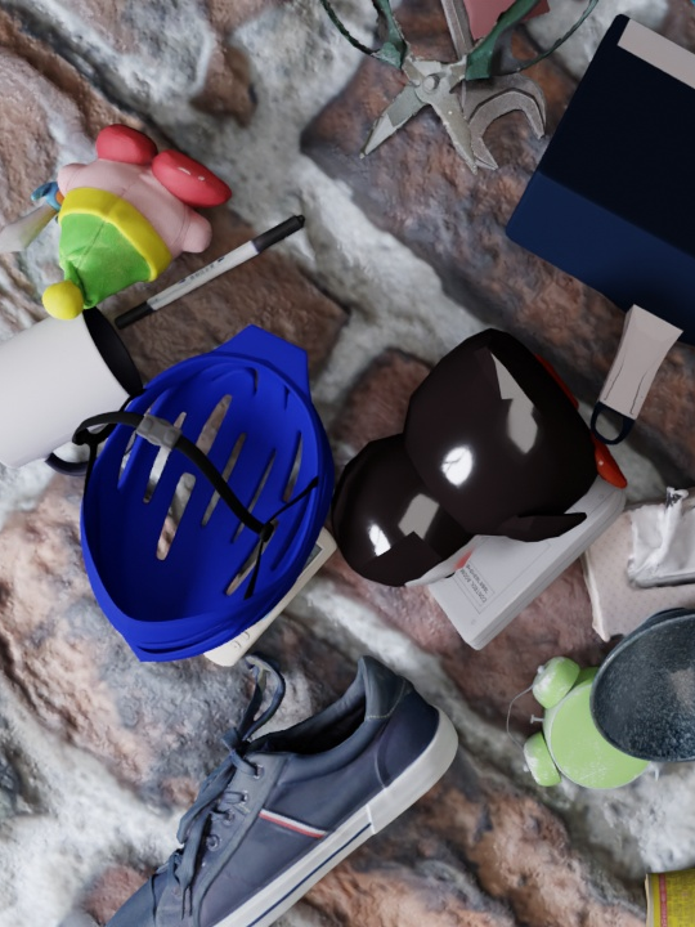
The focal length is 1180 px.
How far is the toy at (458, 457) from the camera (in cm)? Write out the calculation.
Edge pixels: (356, 572), (566, 388)
Physical span: about 18.5 cm
Apparent span = sqrt((566 - 356)^2 + (572 - 388)^2) = 279 px
Depth = focal length * physical span / apparent span = 1180 * 18.5 / 279 = 78.2 cm
